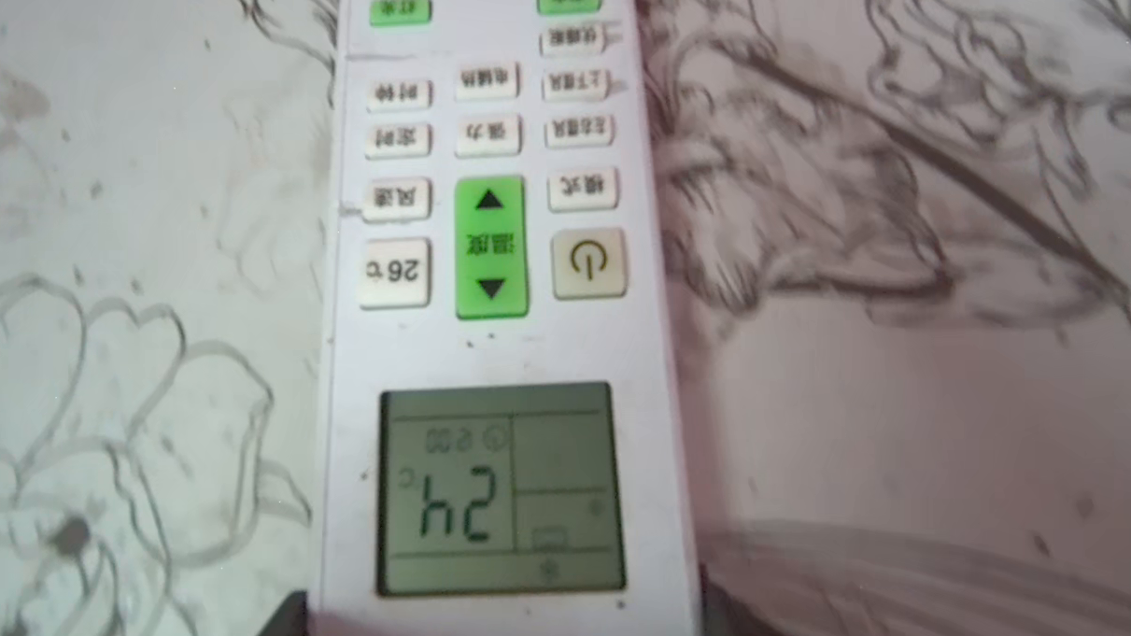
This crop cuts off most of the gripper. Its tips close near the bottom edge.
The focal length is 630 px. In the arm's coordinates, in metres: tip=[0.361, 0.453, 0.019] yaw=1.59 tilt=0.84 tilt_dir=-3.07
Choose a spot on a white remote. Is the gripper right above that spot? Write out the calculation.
White remote: at (507, 572)
Spot straight below the gripper: (493, 628)
Offset right in the image ~ 0.002 m
Offset up in the image ~ 0.008 m
Image right, in the arm's axes = (cos(yaw), sin(yaw)) = (cos(1.59), sin(1.59)) = (-0.019, 1.000)
Image up, in the arm's axes = (-sin(yaw), cos(yaw)) = (-1.000, -0.019)
Move = offset right * image right + offset up * image up = 0.002 * (-0.019, 1.000) + 0.008 * (-1.000, -0.019) = (-0.008, 0.002) m
Target = tip + move = (0.361, 0.453) + (-0.008, 0.002) = (0.353, 0.455) m
Distance to move = sqrt((-0.008)**2 + 0.002**2) = 0.008 m
Lined up (within 0.02 m)? 0.008 < 0.02, so yes
